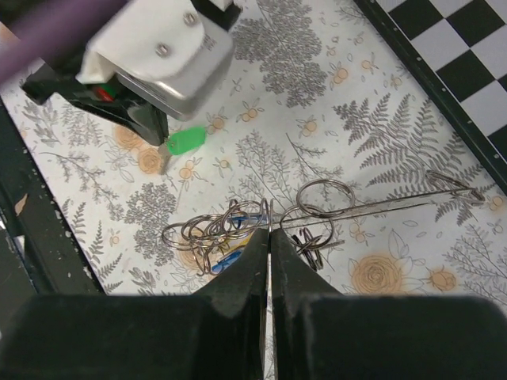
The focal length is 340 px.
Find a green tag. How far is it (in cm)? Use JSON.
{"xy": [185, 140], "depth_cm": 35.2}
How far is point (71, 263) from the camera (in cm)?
36.1
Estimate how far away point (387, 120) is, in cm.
32.1
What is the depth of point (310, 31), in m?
0.344
